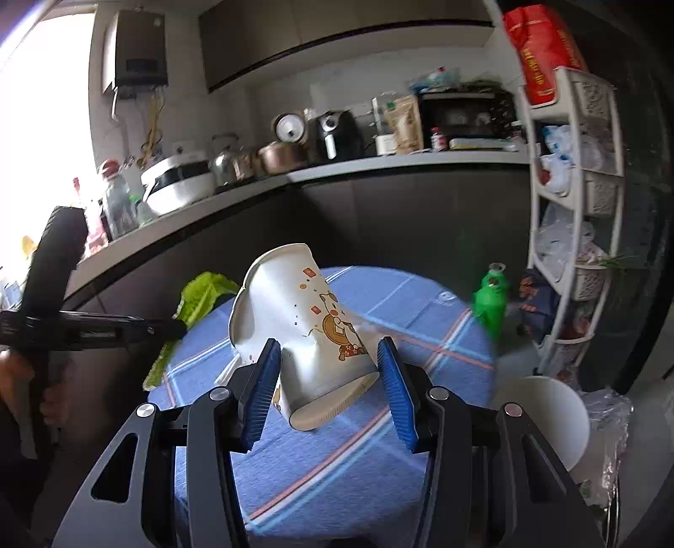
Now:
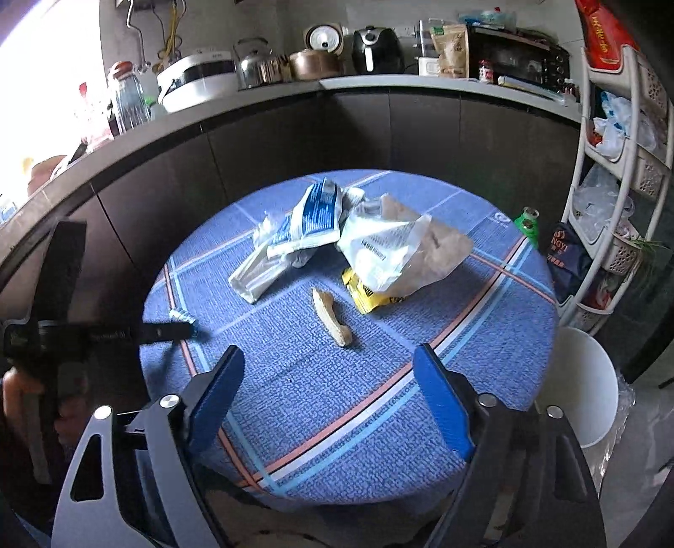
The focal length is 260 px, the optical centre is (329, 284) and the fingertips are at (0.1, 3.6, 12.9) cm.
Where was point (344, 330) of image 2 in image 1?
[302, 420]
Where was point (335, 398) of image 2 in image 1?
[298, 466]
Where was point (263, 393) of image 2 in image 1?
[244, 464]
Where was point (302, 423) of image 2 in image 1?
[273, 484]
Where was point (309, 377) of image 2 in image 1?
[278, 452]
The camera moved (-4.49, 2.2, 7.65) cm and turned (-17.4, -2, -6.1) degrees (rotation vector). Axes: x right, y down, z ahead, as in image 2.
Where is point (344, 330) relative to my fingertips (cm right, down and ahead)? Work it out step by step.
Same point in image 1: (302, 420)
Lens distortion: too large to triangulate
Estimated depth ≈ 21.7 cm
Right of the camera = (x - centre x) · depth / focal length = (344 - 329) · 21.7 / 260 = 1.3 cm
Down from the camera = (y - centre y) · depth / focal length = (330 - 284) · 21.7 / 260 = 3.8 cm
From the fingertips = (right, down, depth) - fingertips = (1.3, 3.8, 21.7) - (0.1, 3.6, 12.9) = (1.2, 0.2, 8.8) cm
Would closing now pinch that exact spot? no
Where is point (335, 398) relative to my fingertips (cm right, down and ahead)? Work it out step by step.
Same point in image 1: (298, 466)
Lens distortion: too large to triangulate
Estimated depth ≈ 18.3 cm
Right of the camera ≈ 0.5 cm
Down from the camera ≈ 8.6 cm
From the fingertips = (right, down, depth) - fingertips = (0.5, 8.6, 18.3) - (0.1, 3.6, 12.9) = (0.4, 5.0, 5.4) cm
Would closing now pinch that exact spot? no
